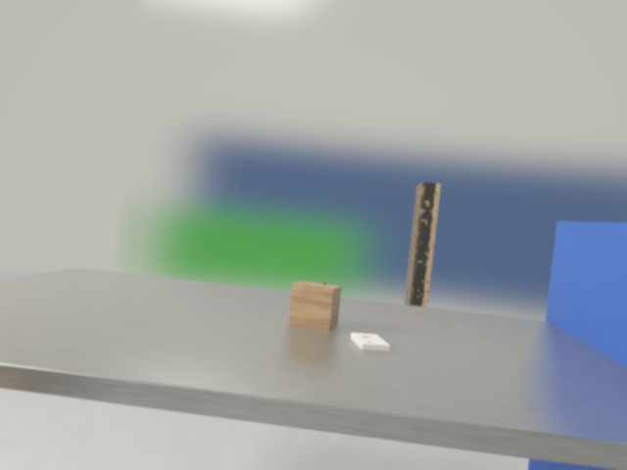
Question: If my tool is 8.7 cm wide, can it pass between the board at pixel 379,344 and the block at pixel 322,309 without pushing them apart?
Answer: no

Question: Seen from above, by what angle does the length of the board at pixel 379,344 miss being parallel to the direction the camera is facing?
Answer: 10 degrees

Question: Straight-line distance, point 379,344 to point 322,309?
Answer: 14.8 cm

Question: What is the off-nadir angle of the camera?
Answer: 88 degrees

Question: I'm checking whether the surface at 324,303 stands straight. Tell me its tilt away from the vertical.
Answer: 0 degrees

